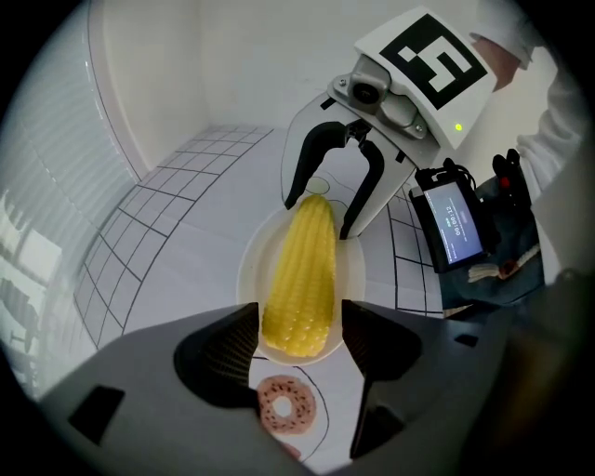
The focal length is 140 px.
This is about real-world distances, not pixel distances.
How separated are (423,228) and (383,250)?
10.6 cm

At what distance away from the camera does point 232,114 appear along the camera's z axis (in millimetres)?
324

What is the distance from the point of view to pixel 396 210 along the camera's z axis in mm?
208

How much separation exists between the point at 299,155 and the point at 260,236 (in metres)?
0.092

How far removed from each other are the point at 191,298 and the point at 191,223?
0.099m

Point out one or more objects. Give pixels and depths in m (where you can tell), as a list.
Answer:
- small lit screen [453, 224]
- plate [249, 271]: 0.129 m
- cob [302, 280]
- donut [286, 408]

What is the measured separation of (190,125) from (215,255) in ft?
1.411

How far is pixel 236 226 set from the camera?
0.165 m

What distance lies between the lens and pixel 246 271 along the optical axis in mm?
127

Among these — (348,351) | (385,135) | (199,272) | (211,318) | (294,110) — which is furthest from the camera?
(294,110)

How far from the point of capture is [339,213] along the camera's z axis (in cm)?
19.0

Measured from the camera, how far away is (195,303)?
0.373 ft

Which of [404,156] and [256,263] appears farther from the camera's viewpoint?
[256,263]

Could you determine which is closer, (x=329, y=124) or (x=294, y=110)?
(x=329, y=124)

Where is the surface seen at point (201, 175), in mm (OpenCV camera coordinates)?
(-181, -111, 214)

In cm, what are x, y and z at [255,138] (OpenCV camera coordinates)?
(-11.1, -24.2, 30.0)

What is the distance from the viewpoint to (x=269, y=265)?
13.8 cm

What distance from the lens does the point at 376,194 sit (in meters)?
0.106
